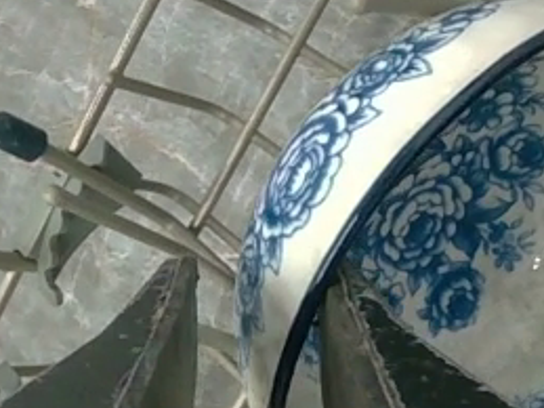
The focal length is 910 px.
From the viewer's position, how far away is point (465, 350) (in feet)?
0.60

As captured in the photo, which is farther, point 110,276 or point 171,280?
point 110,276

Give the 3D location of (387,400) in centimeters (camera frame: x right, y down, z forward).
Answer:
(1.1, 1.9, 8.8)

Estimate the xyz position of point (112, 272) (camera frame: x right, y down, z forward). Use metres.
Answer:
(-0.060, 0.026, 0.345)

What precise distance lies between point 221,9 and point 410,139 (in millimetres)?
213

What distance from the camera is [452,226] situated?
17.6 cm

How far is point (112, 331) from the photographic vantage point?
11.0 centimetres

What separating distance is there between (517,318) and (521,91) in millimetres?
49

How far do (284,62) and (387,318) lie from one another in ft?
0.63

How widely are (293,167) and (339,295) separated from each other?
2.4cm

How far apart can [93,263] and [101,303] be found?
0.02 metres

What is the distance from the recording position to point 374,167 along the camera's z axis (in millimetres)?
124

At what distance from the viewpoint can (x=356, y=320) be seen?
0.11 meters

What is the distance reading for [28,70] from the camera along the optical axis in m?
0.39

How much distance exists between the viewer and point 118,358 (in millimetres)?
99

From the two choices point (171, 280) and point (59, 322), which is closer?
point (171, 280)

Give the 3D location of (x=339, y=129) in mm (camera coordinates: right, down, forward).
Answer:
(10, -11, 134)

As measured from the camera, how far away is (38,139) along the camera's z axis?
21.6 cm

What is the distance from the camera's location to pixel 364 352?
10.2cm

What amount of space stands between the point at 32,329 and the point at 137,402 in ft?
0.97
